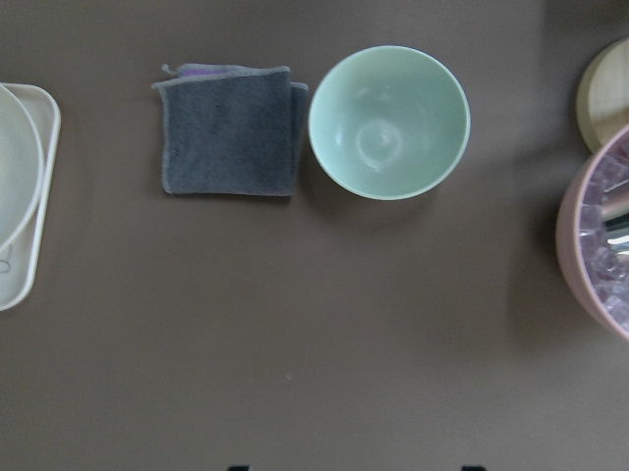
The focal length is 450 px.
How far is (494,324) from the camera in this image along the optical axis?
1.363 ft

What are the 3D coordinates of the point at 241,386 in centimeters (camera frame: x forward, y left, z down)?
(42.3, 6.9, 14.2)

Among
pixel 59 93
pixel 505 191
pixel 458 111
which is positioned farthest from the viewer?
pixel 59 93

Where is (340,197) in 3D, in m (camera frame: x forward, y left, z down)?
(0.438, -0.024, -0.035)

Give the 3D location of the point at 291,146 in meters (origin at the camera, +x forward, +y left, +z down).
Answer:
(0.446, 0.024, -0.086)

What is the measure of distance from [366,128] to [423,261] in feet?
0.45

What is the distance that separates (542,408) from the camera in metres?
0.41

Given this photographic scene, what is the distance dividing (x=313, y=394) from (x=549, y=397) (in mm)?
212

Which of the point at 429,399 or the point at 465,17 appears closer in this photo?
the point at 429,399

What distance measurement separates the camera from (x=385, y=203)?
43.6cm

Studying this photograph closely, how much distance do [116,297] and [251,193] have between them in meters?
0.16

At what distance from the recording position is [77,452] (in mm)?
423

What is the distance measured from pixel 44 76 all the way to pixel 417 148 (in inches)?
15.22

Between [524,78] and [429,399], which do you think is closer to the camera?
[429,399]

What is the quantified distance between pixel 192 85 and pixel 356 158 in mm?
184

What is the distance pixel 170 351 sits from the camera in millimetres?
430

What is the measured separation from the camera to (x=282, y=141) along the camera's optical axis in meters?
0.45

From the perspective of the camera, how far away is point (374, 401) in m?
0.41

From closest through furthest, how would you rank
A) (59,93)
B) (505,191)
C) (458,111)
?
(458,111) → (505,191) → (59,93)

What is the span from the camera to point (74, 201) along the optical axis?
0.45m

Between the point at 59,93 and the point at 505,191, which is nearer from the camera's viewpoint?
the point at 505,191

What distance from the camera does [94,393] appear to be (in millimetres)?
429

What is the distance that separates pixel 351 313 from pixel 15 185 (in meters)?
0.34
